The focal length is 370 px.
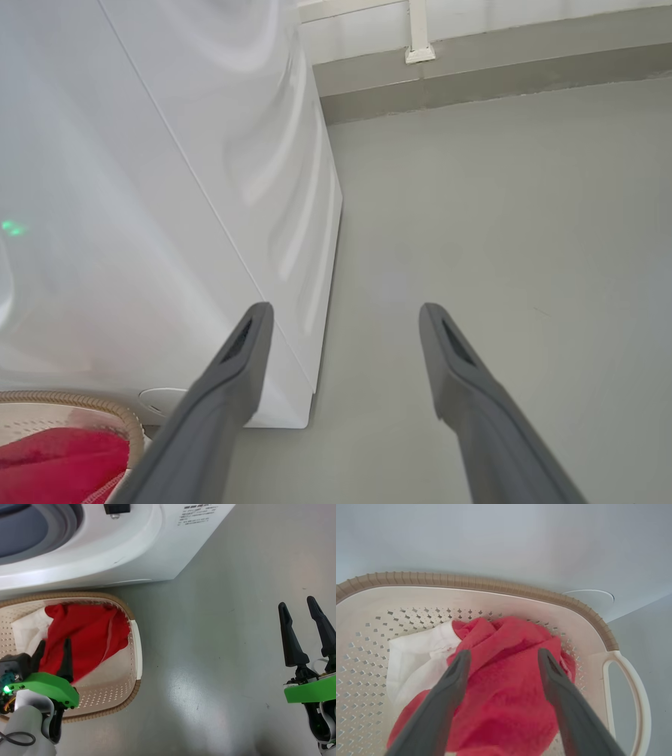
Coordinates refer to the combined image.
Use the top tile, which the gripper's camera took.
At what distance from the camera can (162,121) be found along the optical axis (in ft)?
0.588

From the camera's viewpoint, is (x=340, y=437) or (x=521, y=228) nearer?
(x=340, y=437)

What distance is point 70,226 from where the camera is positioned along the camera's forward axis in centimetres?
18.2

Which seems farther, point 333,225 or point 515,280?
point 333,225

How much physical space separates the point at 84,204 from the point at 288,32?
33.0 centimetres

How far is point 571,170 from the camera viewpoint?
0.603m

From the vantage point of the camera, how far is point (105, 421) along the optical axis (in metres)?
0.336

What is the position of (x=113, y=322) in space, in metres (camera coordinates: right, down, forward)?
(-0.153, 0.048, 0.250)

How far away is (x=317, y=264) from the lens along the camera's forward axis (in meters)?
0.462

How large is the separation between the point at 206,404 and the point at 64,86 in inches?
5.18

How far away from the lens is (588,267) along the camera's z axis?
1.563ft

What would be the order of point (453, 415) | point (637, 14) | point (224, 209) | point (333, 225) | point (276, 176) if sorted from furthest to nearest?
point (637, 14) → point (333, 225) → point (276, 176) → point (224, 209) → point (453, 415)

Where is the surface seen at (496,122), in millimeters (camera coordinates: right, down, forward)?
(322, -259, 739)

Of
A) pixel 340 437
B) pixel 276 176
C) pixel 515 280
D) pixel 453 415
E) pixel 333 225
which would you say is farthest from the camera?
pixel 333 225

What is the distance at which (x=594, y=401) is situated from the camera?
1.209ft

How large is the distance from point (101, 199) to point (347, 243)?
448 mm

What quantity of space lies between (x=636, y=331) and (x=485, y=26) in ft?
2.628

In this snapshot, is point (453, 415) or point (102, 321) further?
point (102, 321)

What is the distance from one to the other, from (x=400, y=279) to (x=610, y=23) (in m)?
0.801

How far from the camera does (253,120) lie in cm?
28.8

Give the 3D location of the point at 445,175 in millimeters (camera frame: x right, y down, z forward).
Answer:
(195, -139, 664)

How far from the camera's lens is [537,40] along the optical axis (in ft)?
2.666
